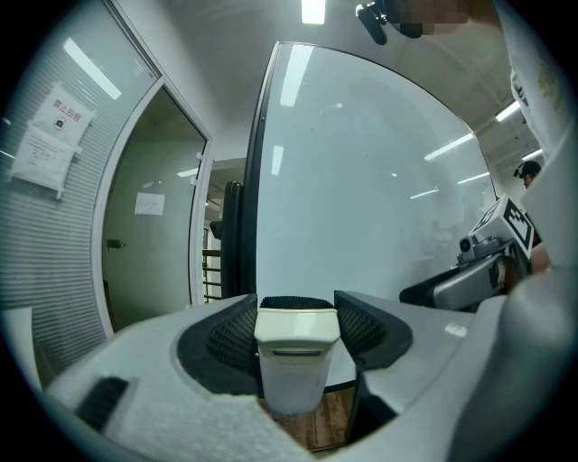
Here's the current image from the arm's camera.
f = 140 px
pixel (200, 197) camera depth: 129 cm
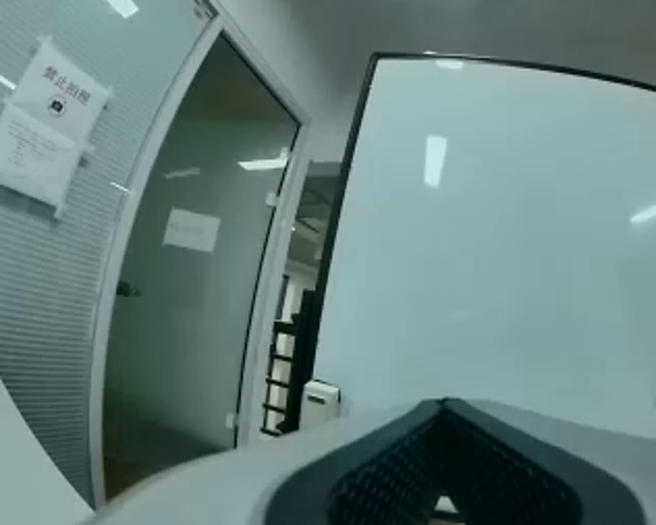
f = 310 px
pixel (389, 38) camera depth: 204 cm
